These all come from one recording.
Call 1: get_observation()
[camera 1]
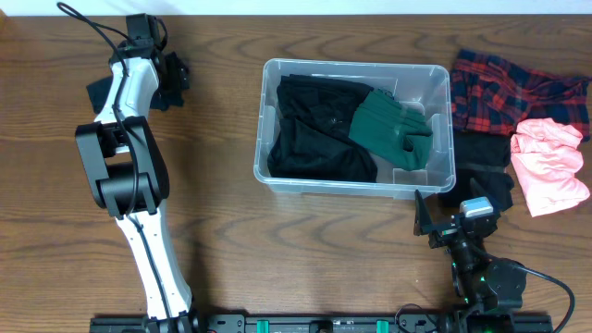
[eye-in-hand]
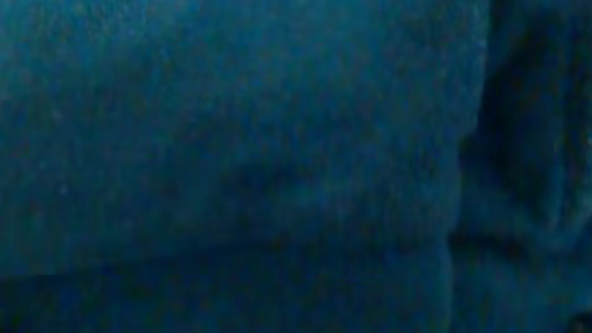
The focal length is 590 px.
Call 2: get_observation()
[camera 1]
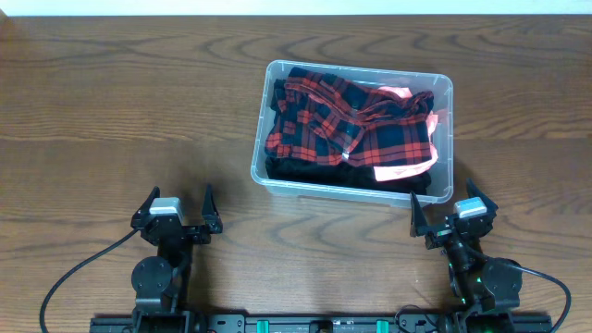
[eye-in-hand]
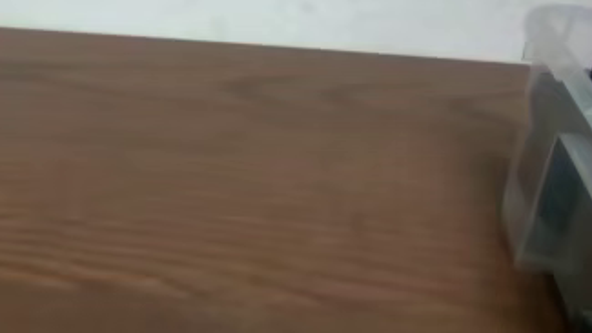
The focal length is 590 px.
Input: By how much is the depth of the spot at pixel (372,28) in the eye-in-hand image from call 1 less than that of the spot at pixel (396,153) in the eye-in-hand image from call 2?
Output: 0.364 m
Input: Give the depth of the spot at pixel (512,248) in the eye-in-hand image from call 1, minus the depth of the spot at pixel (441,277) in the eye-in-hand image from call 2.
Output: -0.254 m
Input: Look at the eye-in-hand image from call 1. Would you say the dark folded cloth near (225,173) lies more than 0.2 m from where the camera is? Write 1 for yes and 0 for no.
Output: 0
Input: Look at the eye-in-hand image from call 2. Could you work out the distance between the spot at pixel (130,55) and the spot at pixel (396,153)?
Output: 0.281 m
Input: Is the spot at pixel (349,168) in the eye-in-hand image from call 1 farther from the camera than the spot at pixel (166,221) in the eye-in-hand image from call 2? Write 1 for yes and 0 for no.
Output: 0
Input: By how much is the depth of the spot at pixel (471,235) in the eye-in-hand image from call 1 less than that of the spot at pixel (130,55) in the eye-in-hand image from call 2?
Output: 0.470 m
